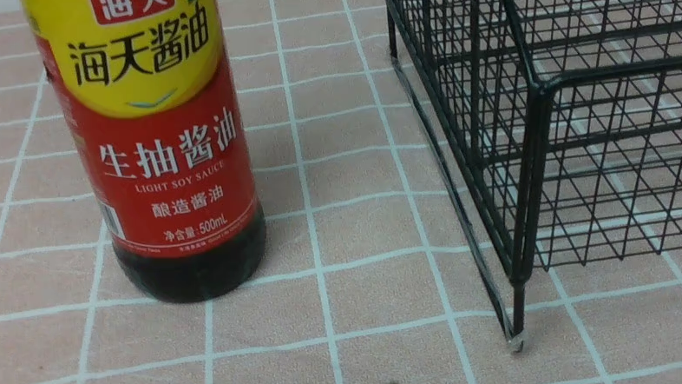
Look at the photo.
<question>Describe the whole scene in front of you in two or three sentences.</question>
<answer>A bottle of light soy sauce with a red and yellow label stands on the left, on a pinkish surface with a pattern of white grid lines. On the right is a black wire mesh basket or rack, only partly in view. The surface between them is clear.</answer>
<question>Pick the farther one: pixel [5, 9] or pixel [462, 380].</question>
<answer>Pixel [5, 9]</answer>
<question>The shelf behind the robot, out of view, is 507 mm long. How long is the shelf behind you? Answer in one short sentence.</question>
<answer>The shelf behind you is 507 mm long.</answer>
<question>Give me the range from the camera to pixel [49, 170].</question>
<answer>~46.1 cm</answer>
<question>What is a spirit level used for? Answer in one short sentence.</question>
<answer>It is used to check whether a surface is perfectly horizontal or vertical.</answer>
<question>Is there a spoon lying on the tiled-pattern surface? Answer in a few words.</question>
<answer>No, there isn't.</answer>
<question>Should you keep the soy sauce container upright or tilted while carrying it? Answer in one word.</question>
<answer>Upright</answer>
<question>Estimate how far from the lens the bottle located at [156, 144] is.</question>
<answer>~30.5 cm</answer>
